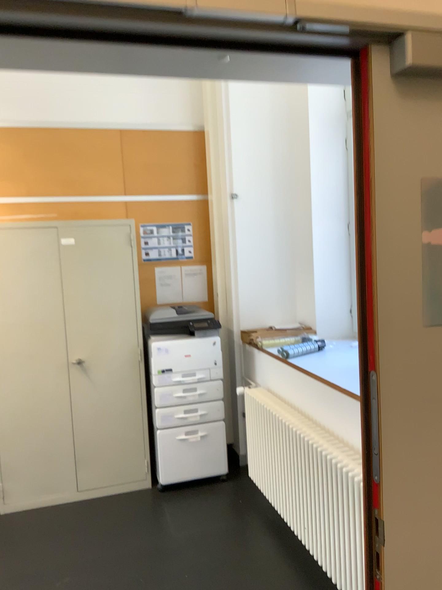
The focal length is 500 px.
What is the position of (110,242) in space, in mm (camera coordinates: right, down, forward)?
(-739, -314, 3344)

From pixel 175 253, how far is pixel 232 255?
20.2 inches

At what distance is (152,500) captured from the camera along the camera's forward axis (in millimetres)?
3303

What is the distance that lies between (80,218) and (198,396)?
1.57 m

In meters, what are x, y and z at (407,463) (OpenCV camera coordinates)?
(0.38, 0.36, 1.02)

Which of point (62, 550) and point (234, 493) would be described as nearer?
point (62, 550)

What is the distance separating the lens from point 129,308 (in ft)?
11.2

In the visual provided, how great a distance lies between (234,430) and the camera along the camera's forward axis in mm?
3547

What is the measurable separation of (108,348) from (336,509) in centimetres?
185

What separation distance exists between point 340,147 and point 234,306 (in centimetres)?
139

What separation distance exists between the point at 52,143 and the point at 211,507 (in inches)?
110

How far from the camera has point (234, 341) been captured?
3701 millimetres

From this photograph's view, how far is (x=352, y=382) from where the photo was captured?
2.53m

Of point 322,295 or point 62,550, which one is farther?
point 322,295

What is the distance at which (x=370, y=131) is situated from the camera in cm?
95

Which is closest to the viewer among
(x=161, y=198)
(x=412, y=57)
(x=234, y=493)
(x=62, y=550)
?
(x=412, y=57)

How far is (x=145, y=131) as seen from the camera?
12.7 feet

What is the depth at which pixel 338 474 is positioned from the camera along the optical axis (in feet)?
6.97

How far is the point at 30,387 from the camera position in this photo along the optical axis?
3.26m

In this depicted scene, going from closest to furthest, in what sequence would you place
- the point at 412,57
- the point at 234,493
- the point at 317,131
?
the point at 412,57 < the point at 234,493 < the point at 317,131

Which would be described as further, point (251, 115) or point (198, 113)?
point (198, 113)

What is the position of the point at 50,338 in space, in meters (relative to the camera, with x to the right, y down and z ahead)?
(-1.12, 0.33, 3.28)

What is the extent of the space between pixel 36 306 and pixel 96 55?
8.57 feet
